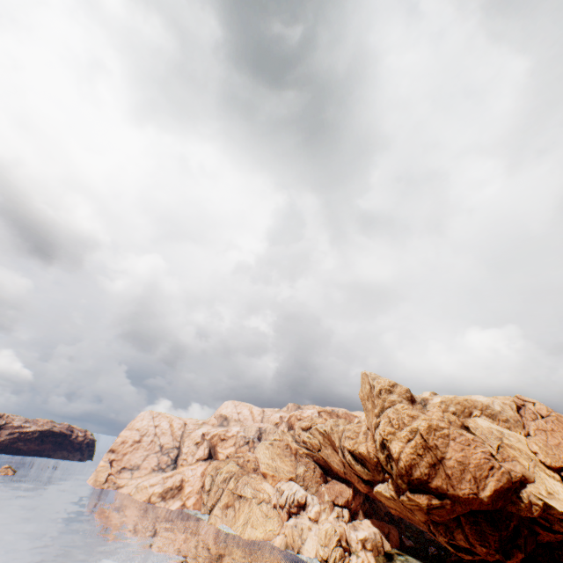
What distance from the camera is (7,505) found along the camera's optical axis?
68.0 meters

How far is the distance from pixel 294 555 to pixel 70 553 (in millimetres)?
50251

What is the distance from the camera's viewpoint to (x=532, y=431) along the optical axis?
5941 centimetres

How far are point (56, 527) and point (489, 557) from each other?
8913 cm

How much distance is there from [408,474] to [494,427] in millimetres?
24591

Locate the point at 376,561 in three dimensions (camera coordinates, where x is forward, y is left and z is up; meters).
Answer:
(70.19, -23.80, -69.86)

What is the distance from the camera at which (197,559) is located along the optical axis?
193 feet

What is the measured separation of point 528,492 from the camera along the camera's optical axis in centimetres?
5075

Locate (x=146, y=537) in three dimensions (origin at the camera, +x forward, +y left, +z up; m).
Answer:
(64.62, 31.00, -58.87)

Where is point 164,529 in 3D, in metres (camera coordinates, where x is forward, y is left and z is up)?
(72.19, 30.12, -63.50)

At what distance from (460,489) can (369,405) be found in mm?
26340

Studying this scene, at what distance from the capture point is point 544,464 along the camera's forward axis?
53.7 metres

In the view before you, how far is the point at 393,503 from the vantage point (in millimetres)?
71250

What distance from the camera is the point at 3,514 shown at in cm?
6262

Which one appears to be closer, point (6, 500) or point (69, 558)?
point (69, 558)

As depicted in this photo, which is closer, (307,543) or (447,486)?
(447,486)

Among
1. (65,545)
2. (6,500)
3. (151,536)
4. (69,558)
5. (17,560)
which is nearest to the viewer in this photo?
(17,560)

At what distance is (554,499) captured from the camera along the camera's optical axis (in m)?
50.1

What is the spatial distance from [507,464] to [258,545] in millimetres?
62701

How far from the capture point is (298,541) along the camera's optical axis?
73.9 m

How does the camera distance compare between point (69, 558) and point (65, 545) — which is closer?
point (69, 558)

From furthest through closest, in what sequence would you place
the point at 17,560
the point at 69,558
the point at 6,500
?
1. the point at 6,500
2. the point at 69,558
3. the point at 17,560

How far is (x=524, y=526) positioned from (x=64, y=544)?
287 feet
